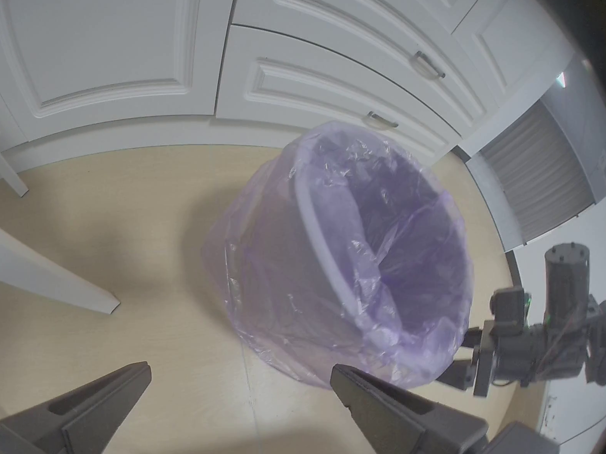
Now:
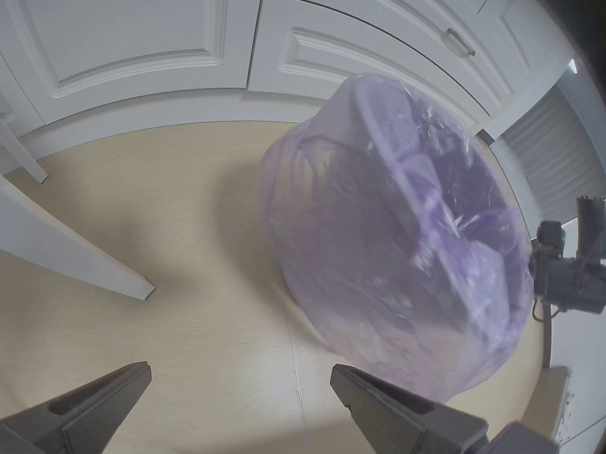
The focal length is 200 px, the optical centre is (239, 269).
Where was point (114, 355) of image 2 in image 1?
[83, 363]
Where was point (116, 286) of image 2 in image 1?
[83, 302]
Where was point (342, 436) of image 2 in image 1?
[297, 445]
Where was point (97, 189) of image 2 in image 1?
[73, 207]
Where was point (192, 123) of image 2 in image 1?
[165, 146]
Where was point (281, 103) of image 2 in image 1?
[249, 129]
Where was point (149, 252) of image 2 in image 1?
[117, 270]
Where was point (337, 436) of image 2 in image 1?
[293, 445]
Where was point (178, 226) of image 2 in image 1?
[144, 246]
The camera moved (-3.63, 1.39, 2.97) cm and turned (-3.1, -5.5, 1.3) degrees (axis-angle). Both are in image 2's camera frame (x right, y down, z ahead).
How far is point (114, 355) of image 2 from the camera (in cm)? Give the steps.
Match in image 1: (83, 363)
Lens distortion: too large to triangulate
Depth ≈ 25.0 cm
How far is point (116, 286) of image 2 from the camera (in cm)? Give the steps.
Match in image 1: (83, 302)
Lens distortion: too large to triangulate
Depth ≈ 18.5 cm
